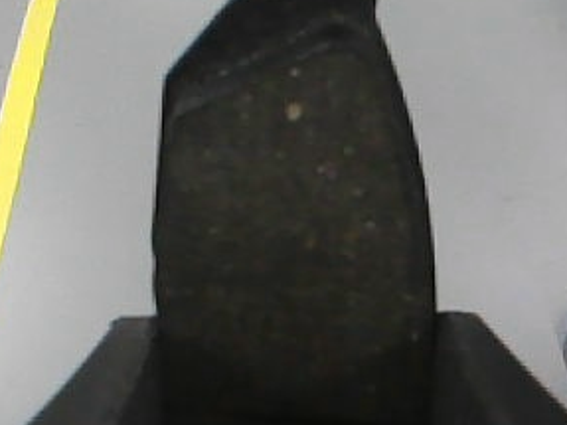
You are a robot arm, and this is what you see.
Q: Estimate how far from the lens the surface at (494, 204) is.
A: 154 centimeters
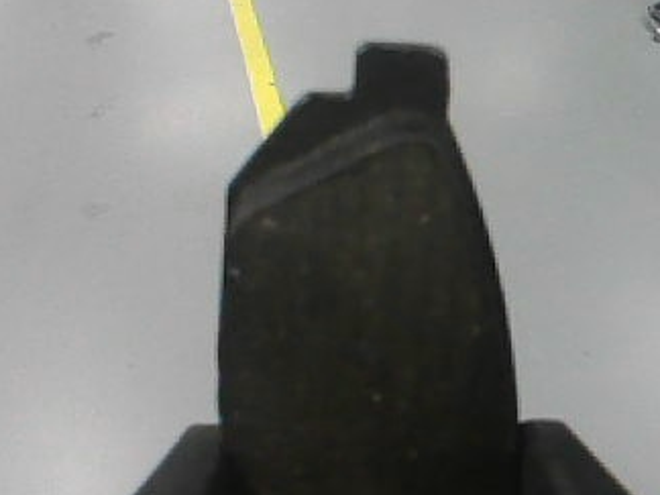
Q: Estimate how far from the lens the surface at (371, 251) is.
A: 11 centimeters
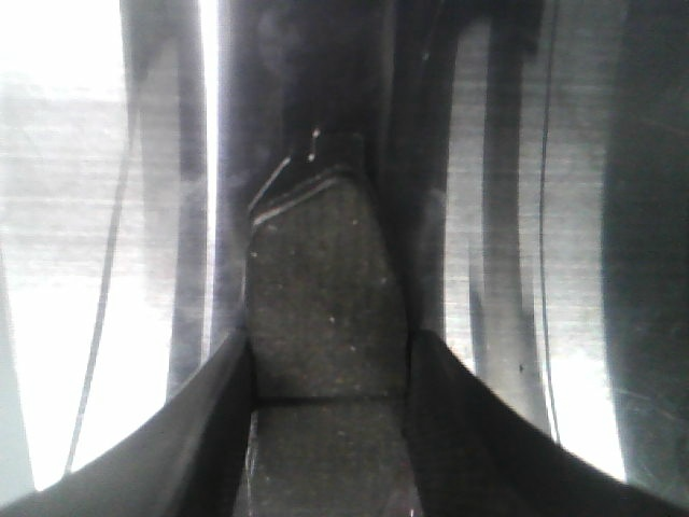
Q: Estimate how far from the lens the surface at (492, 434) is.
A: 7 centimeters
